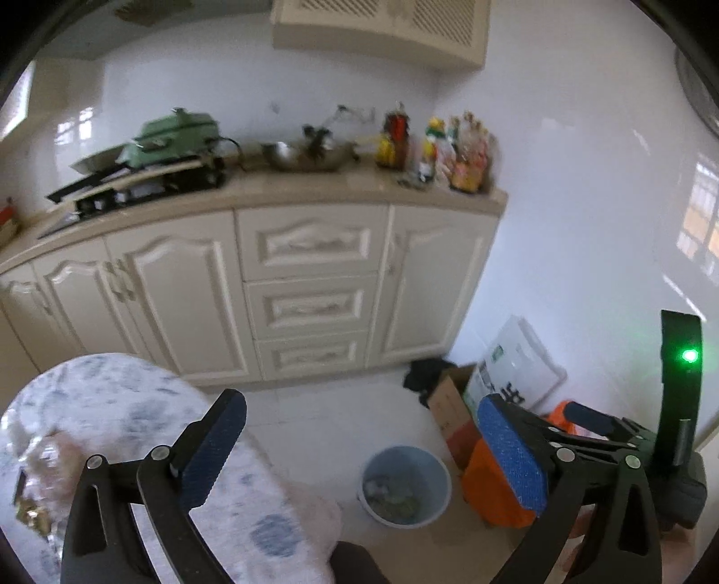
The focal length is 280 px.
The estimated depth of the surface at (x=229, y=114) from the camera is 33.9 in.
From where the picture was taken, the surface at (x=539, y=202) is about 27.7 in away.
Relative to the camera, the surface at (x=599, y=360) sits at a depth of 22.1 in.
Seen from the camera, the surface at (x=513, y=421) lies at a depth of 3.5 in.
